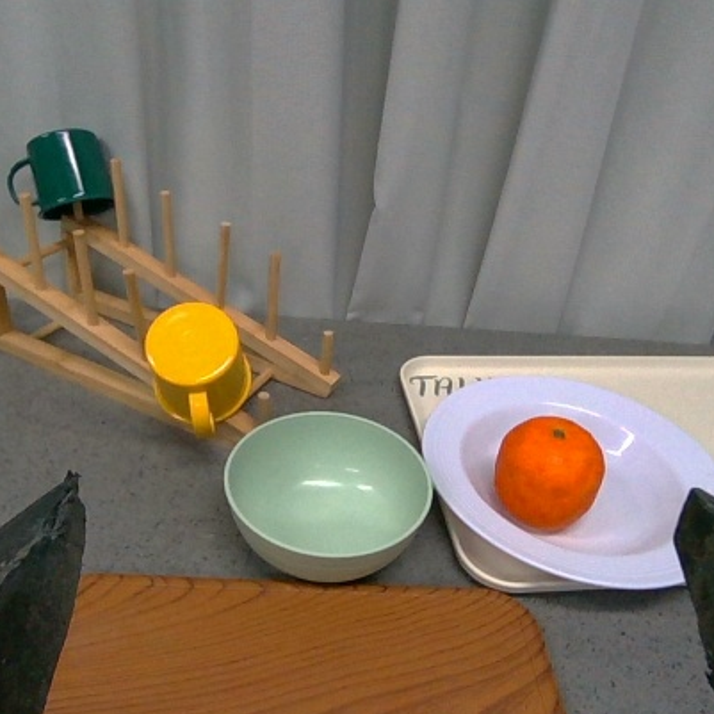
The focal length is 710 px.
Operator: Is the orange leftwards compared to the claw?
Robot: no
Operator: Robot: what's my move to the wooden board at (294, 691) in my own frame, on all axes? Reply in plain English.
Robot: To get to the wooden board: 1.8 cm to the left, 26.8 cm down and 16.7 cm forward.
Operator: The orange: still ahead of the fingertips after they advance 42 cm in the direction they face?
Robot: no
